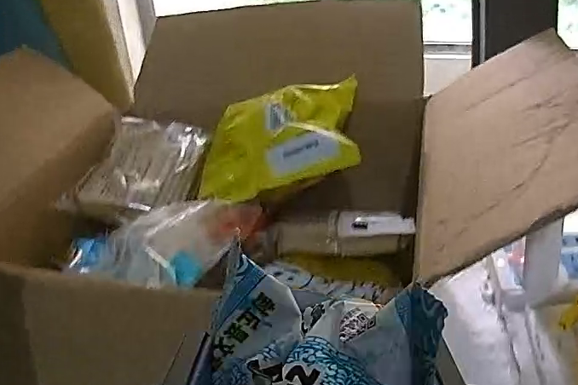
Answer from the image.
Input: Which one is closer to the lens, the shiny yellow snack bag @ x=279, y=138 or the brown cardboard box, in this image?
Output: the brown cardboard box
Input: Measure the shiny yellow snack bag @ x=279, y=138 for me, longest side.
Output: 4.2 inches
